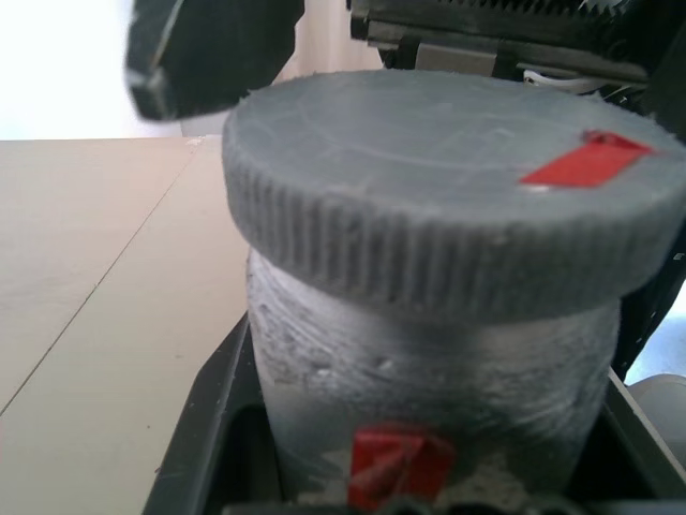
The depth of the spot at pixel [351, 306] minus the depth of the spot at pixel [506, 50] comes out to -3.1 centimetres.
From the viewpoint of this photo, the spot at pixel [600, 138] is 5.9 centimetres away.
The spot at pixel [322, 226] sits 4.8 centimetres from the camera.
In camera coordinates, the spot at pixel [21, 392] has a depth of 24.2 centimetres.
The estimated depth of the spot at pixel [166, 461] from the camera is 5.5 centimetres.
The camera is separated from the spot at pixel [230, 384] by 6.3 centimetres.
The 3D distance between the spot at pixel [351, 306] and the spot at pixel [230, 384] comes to 2.4 centimetres.
